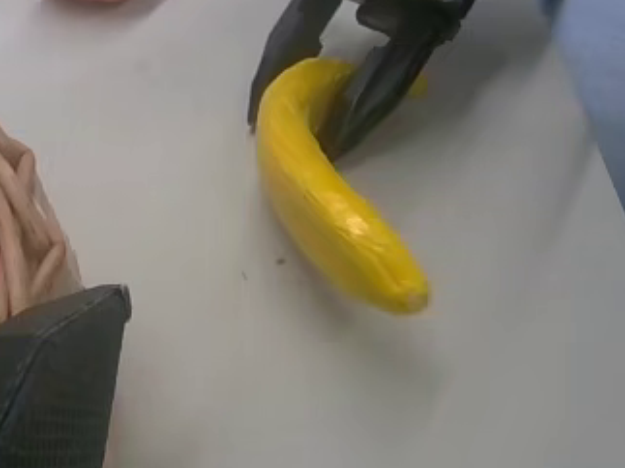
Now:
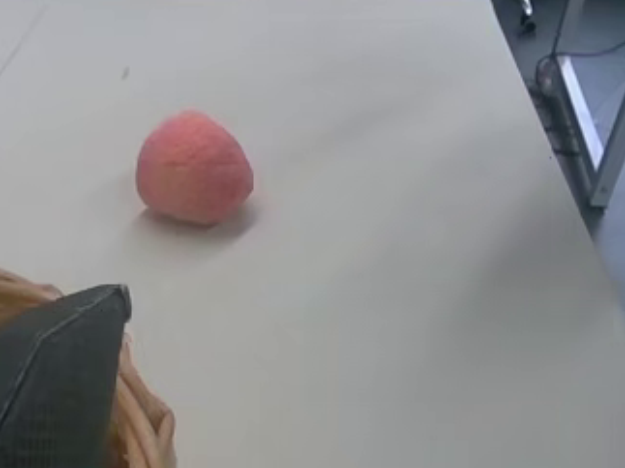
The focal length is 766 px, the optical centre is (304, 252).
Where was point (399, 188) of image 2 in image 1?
out of view
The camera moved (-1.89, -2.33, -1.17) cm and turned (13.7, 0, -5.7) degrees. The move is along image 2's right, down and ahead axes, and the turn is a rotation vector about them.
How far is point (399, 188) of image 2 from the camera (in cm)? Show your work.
In image 1: out of view, so can't triangulate
Depth by eye: about 44.9 cm
